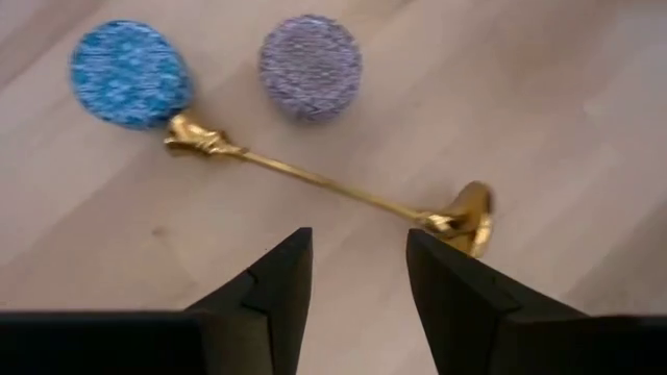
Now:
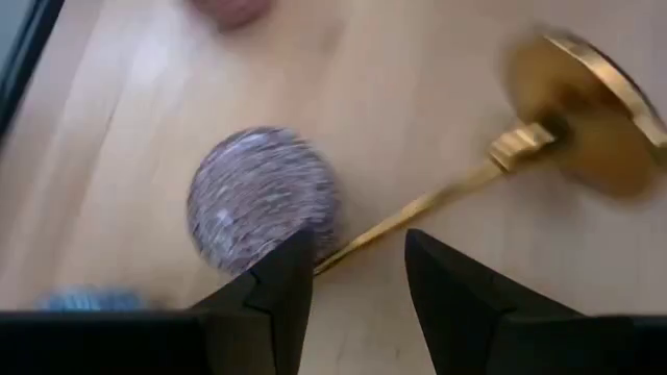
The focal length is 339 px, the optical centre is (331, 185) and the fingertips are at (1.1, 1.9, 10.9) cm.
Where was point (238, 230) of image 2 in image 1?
[291, 77]
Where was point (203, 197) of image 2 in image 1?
[276, 46]
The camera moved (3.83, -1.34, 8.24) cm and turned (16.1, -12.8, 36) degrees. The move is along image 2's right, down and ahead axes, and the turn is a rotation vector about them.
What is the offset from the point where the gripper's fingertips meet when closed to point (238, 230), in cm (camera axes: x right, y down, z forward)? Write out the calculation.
In image 1: (291, 77)
Lens distortion: small
Corrected for the turn = (291, 77) rotated by (-16.1, 12.8, -36) degrees = (338, 190)
Shift in x = 338 - 238 = 100 px
Pixels from centre = 338 - 331 = 7 px
Depth = (focal length × move right - pixels from centre × move ahead) / shift = (339 × 3.83 - 7 × 8.24) / 100 = (1298.37 - 57.68) / 100 = 1240.69 / 100 = 12.4 cm
Right of the camera = (x - centre x) × depth / focal length = (238 - 331) × 12.4 / 339 = -3.4 cm
Down from the camera = (y - centre y) × depth / focal length = (230 - 185) × 12.4 / 339 = 1.6 cm
Offset = (right, down, depth) - fingertips = (-3.4, 1.6, 12.4) - (1.1, 1.9, 10.9) = (-4.5, -0.3, 1.5) cm
Between the fingers? maybe
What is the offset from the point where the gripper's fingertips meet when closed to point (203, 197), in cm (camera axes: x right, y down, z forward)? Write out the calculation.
In image 1: (276, 46)
Lens distortion: small
Corrected for the turn = (276, 46) rotated by (-16.1, 12.8, -36) degrees = (312, 176)
Shift in x = 312 - 203 = 109 px
Pixels from centre = 312 - 331 = -19 px
Depth = (focal length × move right - pixels from centre × move ahead) / shift = (339 × 3.83 - (-19) × 8.24) / 109 = (1298.37 - (-156.56)) / 109 = 1454.93 / 109 = 13.3 cm
Right of the camera = (x - centre x) × depth / focal length = (203 - 331) × 13.3 / 339 = -5.0 cm
Down from the camera = (y - centre y) × depth / focal length = (197 - 185) × 13.3 / 339 = 0.5 cm
Offset = (right, down, depth) - fingertips = (-5.0, 0.5, 13.3) - (1.1, 1.9, 10.9) = (-6.1, -1.4, 2.4) cm
Between the fingers? no
